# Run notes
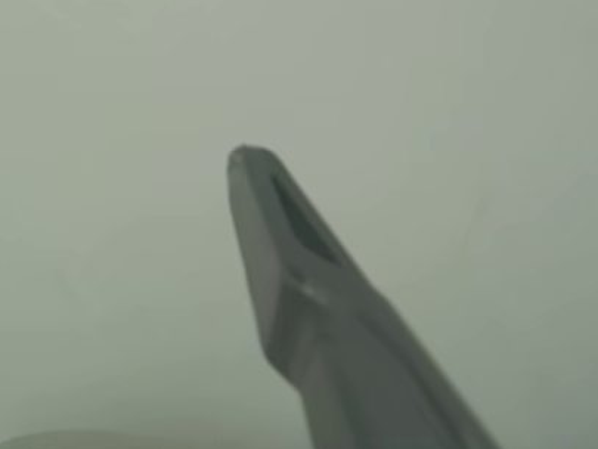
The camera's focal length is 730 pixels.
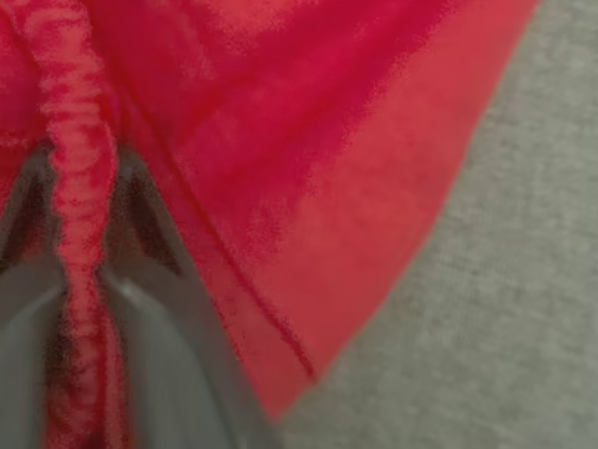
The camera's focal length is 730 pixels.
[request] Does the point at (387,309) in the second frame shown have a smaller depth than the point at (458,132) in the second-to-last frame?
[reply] Yep.
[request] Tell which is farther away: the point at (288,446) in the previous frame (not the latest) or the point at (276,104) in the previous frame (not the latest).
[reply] The point at (288,446) in the previous frame (not the latest).
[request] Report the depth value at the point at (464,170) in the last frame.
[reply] About 102 mm.
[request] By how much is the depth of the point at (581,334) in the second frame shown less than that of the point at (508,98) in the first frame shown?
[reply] 425 mm.
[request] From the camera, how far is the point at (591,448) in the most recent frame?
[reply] About 96 mm.
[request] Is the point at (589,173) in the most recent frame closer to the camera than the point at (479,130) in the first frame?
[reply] Yep.
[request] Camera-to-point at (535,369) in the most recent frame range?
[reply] About 97 mm.
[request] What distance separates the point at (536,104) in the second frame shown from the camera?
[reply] About 105 mm.
